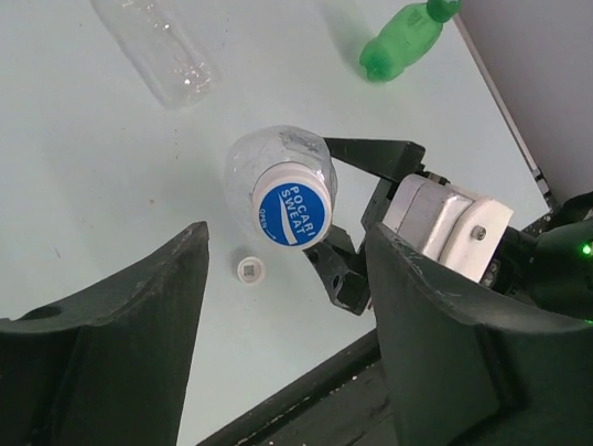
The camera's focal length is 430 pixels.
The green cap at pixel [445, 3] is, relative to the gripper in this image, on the right.
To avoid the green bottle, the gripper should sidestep left.
